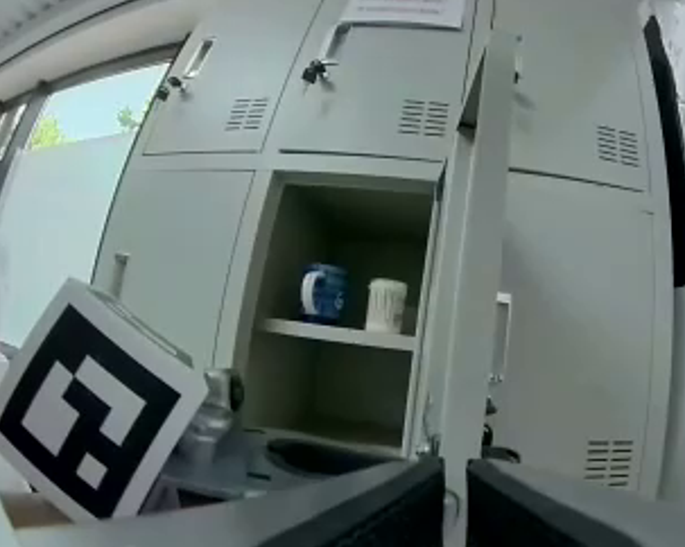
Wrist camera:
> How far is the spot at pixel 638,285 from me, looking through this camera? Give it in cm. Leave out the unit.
32.2
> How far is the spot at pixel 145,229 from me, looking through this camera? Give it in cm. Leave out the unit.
56.5
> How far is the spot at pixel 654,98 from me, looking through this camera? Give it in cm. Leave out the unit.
36.5
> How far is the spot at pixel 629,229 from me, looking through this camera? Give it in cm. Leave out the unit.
34.1
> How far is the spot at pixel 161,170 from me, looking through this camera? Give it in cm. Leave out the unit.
58.6
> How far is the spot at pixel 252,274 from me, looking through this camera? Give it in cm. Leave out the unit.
49.5
